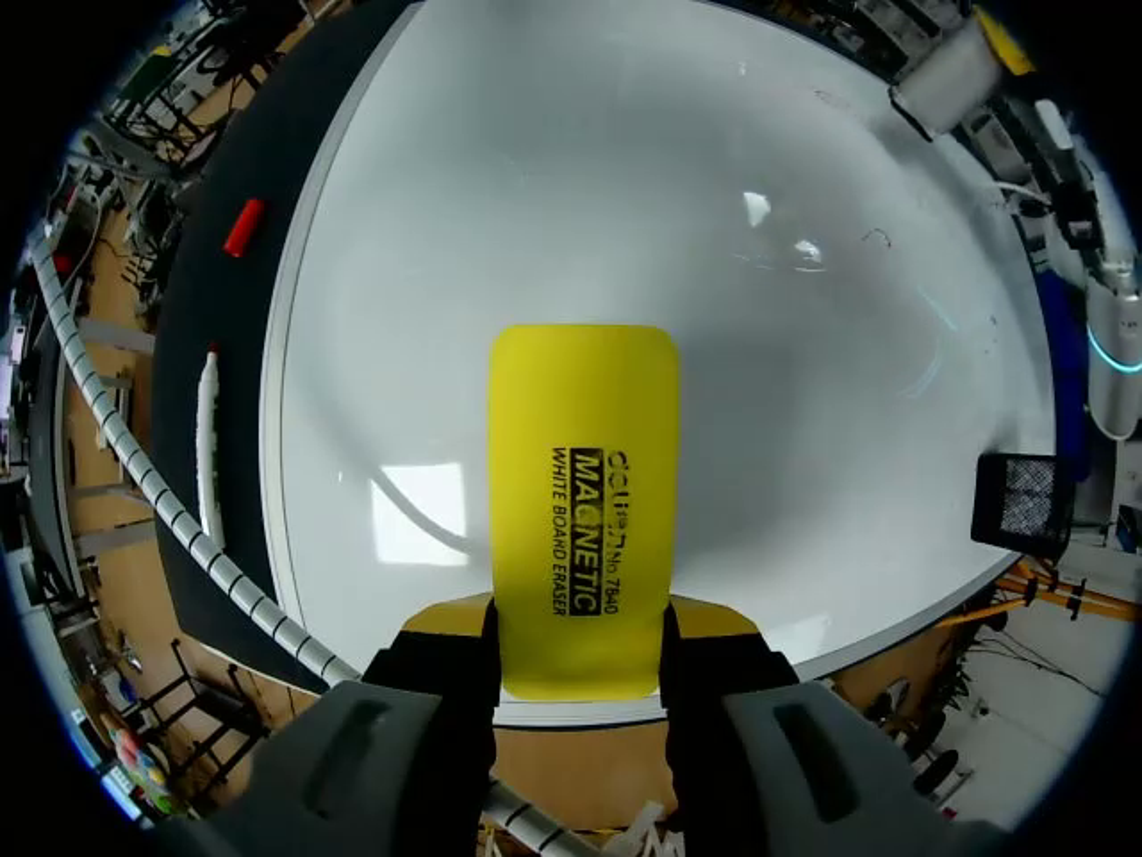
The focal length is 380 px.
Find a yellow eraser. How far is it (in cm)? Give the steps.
Position in the image: (584, 393)
Edge pixels: (491, 512), (673, 512)
Size in the image = 673 - 491 = 182 px
Real size ~ 4.3 cm
Distance from the camera = focal length * real size / size in the image = 380 * 4.3 / 182 = 9.0 cm
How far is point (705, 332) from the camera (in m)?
0.155
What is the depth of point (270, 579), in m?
0.140
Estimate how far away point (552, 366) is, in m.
0.086
